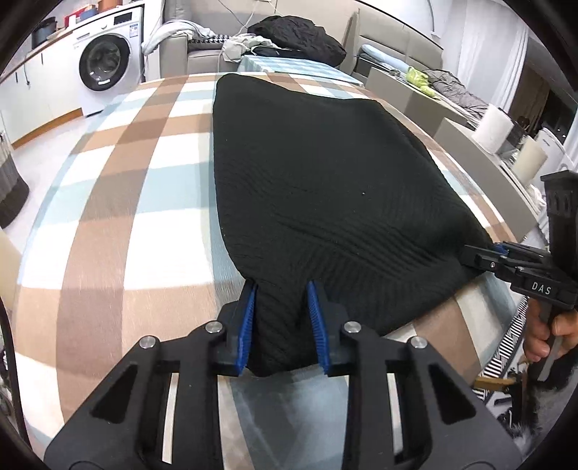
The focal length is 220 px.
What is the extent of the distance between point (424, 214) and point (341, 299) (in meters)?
0.122

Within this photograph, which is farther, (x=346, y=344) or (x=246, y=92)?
(x=246, y=92)

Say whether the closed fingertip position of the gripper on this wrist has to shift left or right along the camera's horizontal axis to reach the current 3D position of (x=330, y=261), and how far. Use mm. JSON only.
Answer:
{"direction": "right", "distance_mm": 33}

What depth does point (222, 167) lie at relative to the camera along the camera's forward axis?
0.172 m

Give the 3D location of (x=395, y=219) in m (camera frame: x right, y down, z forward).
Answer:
(0.099, -0.006, 0.171)

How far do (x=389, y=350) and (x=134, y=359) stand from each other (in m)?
0.086

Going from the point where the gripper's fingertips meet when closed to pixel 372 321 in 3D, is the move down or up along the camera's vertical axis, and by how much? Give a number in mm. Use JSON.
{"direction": "down", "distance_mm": 25}

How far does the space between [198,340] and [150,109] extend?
1.261ft

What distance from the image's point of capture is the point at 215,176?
0.169 meters

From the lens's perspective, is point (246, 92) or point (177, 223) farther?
point (246, 92)

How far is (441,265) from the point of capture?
0.152 m

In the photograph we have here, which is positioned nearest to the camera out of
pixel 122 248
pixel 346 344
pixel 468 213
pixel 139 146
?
pixel 346 344

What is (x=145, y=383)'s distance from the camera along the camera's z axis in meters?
0.042

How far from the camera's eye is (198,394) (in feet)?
0.142

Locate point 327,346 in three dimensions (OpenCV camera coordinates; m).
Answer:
(0.016, 0.041, 0.067)

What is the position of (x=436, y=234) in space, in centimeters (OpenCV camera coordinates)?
(14.2, 0.7, 16.4)

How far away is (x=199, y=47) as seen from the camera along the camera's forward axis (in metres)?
1.279

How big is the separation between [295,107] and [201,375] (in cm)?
29.2

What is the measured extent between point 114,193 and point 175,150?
85 millimetres

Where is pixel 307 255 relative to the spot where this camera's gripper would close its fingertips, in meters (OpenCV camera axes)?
(0.017, -0.016, 0.012)

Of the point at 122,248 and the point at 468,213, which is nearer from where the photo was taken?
the point at 122,248

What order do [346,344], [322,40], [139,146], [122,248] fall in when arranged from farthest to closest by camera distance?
[322,40], [139,146], [122,248], [346,344]

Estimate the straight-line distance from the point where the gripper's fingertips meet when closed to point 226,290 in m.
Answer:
0.035

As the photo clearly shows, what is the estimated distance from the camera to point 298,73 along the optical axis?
980mm

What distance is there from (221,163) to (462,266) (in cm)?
24.1

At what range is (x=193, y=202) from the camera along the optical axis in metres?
0.174

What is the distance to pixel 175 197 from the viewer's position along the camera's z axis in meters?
0.175
